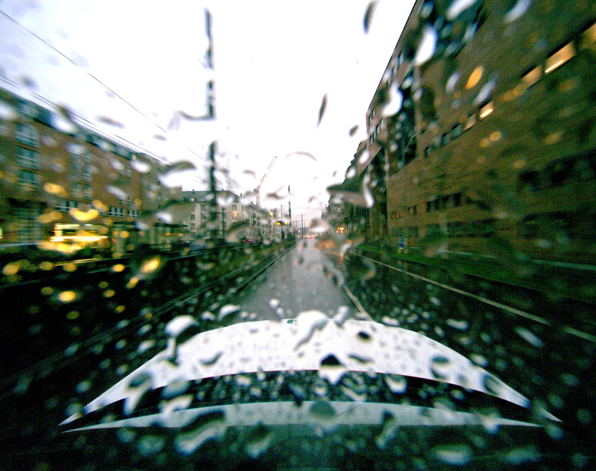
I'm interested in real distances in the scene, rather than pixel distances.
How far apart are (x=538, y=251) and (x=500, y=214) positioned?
2552 mm

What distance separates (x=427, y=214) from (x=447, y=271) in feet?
33.8

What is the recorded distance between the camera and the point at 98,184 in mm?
36525

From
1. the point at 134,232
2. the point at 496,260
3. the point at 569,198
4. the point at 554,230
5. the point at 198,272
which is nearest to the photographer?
the point at 198,272

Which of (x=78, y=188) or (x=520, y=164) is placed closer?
(x=520, y=164)

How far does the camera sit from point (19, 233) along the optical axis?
27.6 metres

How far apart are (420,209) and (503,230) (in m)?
8.70

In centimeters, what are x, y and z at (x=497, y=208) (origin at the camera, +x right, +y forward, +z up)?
(1010, 1153, 133)

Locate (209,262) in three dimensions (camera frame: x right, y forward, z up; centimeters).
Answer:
(-238, 573, -73)

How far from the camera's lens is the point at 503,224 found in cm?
1123

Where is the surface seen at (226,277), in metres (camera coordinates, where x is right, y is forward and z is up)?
(-2.31, 6.79, -1.30)

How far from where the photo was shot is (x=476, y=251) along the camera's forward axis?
13.1 metres

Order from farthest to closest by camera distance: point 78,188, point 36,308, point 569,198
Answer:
point 78,188 → point 569,198 → point 36,308

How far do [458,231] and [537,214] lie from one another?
5.43 m

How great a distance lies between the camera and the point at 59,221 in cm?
3067

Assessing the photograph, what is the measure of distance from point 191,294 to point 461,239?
1594cm

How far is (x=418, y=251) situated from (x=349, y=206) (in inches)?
1311

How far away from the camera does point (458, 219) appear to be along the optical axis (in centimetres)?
1463

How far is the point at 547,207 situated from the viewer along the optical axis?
9.07 meters

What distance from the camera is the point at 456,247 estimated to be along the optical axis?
14.9 metres

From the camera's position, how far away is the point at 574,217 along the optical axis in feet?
26.7

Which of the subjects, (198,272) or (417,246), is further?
(417,246)

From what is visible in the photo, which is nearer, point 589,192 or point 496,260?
point 589,192
